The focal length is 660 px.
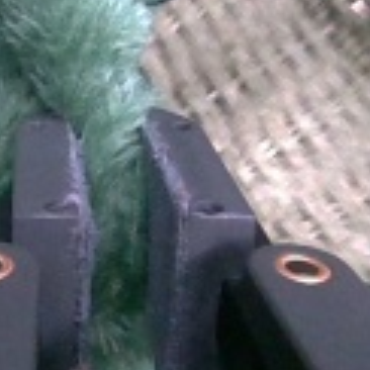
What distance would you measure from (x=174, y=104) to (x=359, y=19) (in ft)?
0.203

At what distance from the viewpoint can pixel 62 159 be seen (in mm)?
90

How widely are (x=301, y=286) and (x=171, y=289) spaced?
17 millimetres

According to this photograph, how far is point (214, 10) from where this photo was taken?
0.677ft

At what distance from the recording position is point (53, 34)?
0.317 feet

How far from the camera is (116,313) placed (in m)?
0.098

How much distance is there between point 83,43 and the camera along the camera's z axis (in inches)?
3.87

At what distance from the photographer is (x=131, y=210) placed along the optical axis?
9.8 cm

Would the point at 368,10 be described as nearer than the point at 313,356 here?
No

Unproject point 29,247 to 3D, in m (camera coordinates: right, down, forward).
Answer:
(-0.019, 0.008, 0.078)

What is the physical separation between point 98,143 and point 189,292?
29mm

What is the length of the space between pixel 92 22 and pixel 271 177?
11.0 cm

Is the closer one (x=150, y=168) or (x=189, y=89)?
(x=150, y=168)

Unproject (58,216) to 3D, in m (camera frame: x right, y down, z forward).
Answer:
(-0.015, 0.004, 0.079)

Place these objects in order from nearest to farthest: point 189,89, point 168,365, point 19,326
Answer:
point 19,326
point 168,365
point 189,89

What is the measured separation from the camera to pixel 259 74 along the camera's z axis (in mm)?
205

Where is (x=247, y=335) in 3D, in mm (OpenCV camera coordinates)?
(6, 16, 74)

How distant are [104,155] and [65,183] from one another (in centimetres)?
1.6

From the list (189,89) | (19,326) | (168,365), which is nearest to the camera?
(19,326)

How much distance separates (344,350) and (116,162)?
4.5 centimetres

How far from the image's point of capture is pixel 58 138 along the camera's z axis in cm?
9.5

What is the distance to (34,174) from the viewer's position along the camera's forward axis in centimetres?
8.6

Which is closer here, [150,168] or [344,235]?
[150,168]
